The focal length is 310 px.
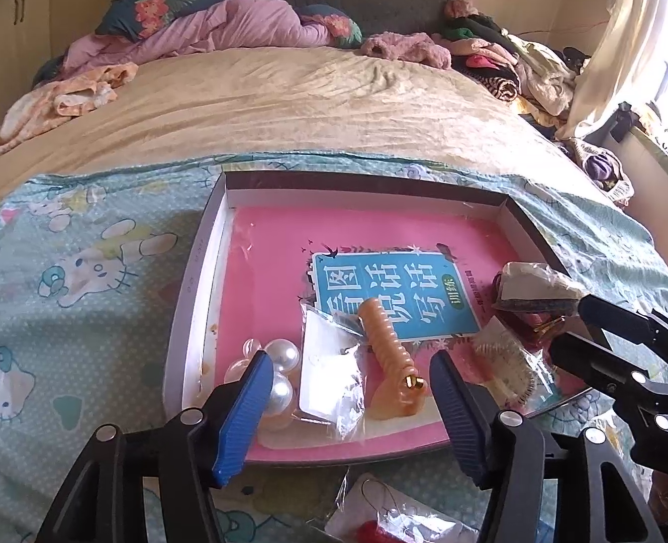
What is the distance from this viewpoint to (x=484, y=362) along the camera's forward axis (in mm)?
189

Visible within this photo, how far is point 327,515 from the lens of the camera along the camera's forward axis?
0.395 feet

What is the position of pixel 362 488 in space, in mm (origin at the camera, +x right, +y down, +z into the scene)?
(13, 111, 130)

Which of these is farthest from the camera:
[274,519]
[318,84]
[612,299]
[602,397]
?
[318,84]

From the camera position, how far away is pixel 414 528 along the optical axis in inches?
4.42

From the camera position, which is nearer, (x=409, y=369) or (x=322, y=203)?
(x=409, y=369)

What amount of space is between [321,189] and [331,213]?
0.024 metres

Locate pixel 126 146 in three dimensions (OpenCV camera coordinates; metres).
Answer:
(-0.301, -0.182, 0.348)

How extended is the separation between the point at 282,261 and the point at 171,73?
33.57 inches

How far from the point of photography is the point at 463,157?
44.2cm

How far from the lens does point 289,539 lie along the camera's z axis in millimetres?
109

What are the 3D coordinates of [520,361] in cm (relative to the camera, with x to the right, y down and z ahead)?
(12.2, 5.8, 17.0)

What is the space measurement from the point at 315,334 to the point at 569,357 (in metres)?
0.135

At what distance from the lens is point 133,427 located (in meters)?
0.135

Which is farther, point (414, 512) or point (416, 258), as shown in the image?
point (416, 258)

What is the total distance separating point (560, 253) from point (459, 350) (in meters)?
0.227

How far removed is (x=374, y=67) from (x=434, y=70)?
0.352 meters

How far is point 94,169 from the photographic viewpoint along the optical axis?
0.302 metres

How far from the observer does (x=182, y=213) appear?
255 millimetres

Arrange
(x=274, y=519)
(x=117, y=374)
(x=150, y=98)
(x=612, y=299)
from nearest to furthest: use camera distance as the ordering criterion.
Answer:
(x=274, y=519), (x=117, y=374), (x=612, y=299), (x=150, y=98)

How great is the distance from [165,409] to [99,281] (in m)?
0.138

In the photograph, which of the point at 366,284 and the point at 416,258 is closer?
the point at 366,284

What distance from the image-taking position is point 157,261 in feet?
0.703
